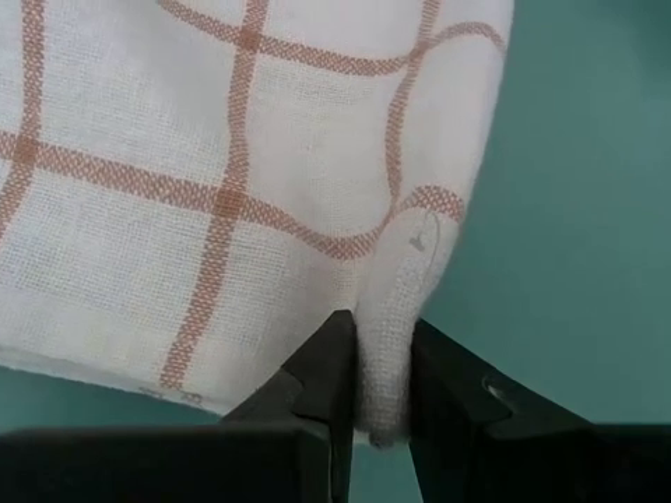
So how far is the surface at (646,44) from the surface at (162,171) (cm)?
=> 20.2 cm
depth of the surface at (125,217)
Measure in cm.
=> 12.4 cm
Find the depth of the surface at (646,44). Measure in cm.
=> 19.1 cm
